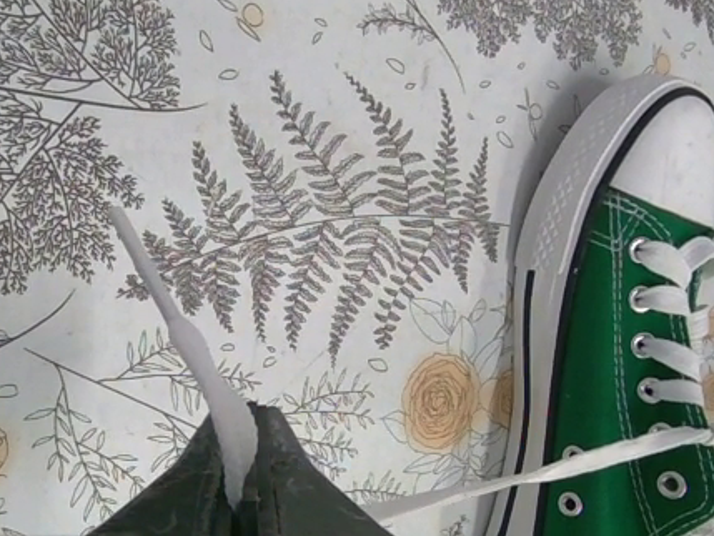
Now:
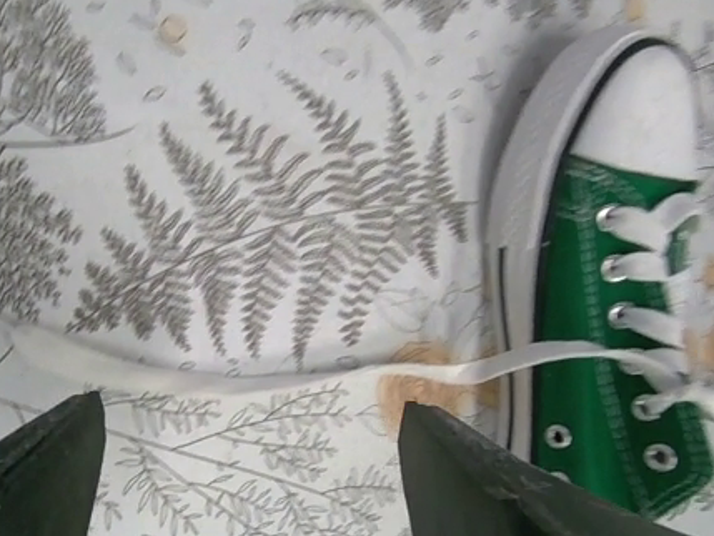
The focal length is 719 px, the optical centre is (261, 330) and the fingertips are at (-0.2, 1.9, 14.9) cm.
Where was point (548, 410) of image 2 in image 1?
[564, 430]
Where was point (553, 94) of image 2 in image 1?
[594, 129]
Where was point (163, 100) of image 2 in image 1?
[236, 82]
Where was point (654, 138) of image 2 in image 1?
[685, 181]
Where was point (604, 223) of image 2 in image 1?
[635, 255]
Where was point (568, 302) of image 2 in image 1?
[593, 327]
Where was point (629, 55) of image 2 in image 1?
[668, 101]
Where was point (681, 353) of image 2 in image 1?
[699, 386]
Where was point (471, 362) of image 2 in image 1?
[489, 380]
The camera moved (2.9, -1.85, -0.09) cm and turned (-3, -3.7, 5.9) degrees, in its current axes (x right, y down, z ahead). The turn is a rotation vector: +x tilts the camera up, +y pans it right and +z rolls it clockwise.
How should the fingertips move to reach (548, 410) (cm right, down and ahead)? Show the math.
Same point in image 1: (564, 430)
Lens distortion: small
With the camera's turn undone = (564, 430) rotated by (3, 3.7, -5.9) degrees = (626, 360)
Parallax in x = 626 - 548 = 78 px
Pixels from centre = 626 - 261 = 365 px
Depth = (focal length * move right - pixels from centre * move ahead) / parallax = (719 * 2.9 - 365 * (-0.09)) / 78 = (2085.1 - (-32.85)) / 78 = 2117.95 / 78 = 27.2 cm
Right of the camera = (x - centre x) * depth / focal length = (548 - 261) * 27.2 / 719 = 10.9 cm
Down from the camera = (y - centre y) * depth / focal length = (410 - 330) * 27.2 / 719 = 3.0 cm
From the fingertips = (right, down, depth) - fingertips = (10.9, 3.0, 27.2) - (-0.2, 1.9, 14.9) = (11.1, 1.1, 12.3) cm
Between the fingers? no
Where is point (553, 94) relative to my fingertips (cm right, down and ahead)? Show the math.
Same point in image 1: (594, 129)
Lens distortion: small
With the camera's turn undone = (594, 129) rotated by (3, 3.7, -5.9) degrees = (633, 43)
Parallax in x = 633 - 553 = 80 px
Pixels from centre = 633 - 261 = 372 px
Depth = (focal length * move right - pixels from centre * move ahead) / parallax = (719 * 2.9 - 372 * (-0.09)) / 80 = (2085.1 - (-33.48)) / 80 = 2118.58 / 80 = 26.5 cm
Right of the camera ≈ 10.9 cm
Down from the camera ≈ -8.8 cm
From the fingertips = (right, down, depth) - fingertips = (10.9, -8.8, 26.5) - (-0.2, 1.9, 14.9) = (11.1, -10.7, 11.6) cm
Between the fingers? no
